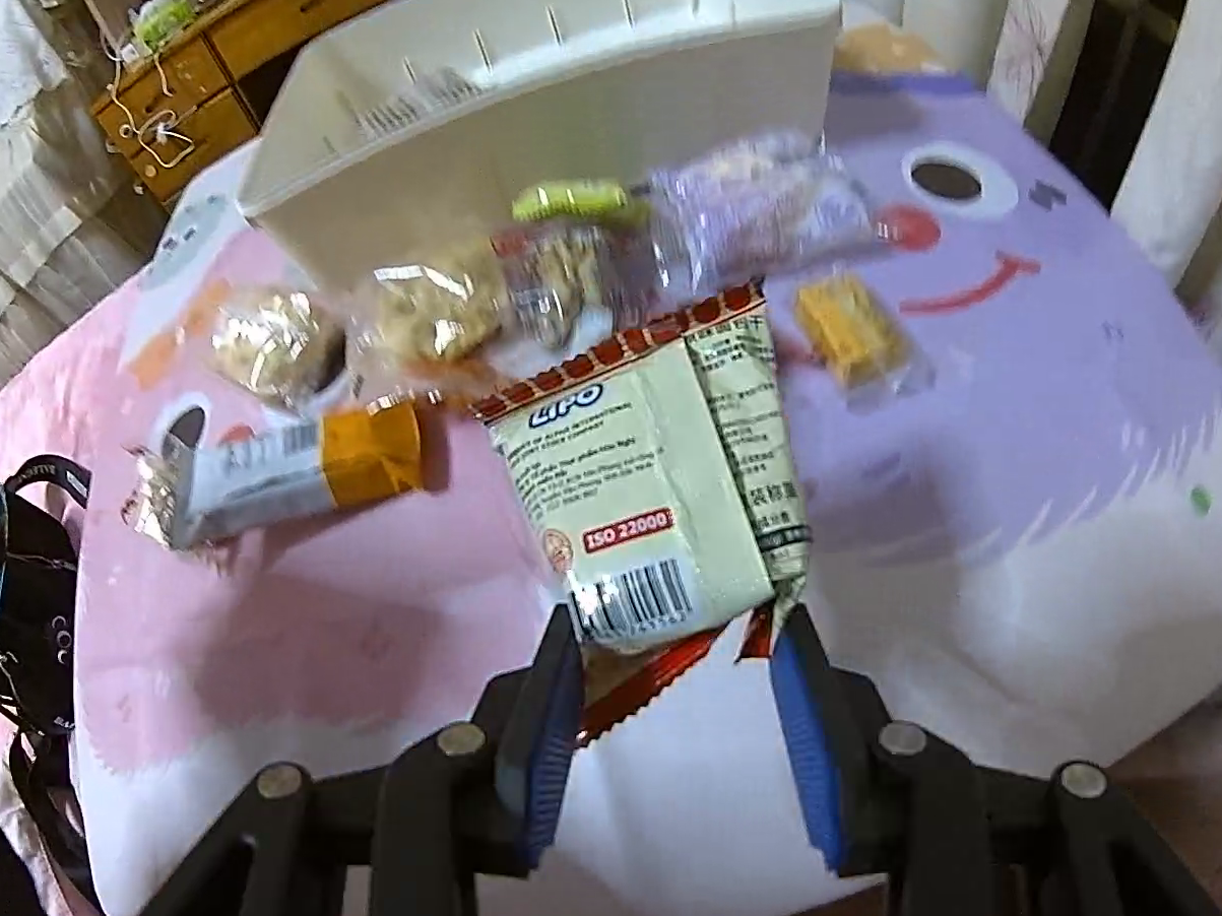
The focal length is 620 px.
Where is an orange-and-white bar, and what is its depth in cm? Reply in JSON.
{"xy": [291, 471], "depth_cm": 21.9}
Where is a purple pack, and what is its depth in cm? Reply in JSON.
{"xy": [759, 217], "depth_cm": 24.5}
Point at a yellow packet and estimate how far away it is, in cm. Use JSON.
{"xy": [844, 314], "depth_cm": 23.2}
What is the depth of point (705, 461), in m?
0.112
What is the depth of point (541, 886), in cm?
16.9
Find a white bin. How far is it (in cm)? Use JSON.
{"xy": [574, 135], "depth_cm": 25.8}
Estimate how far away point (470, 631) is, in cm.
21.3
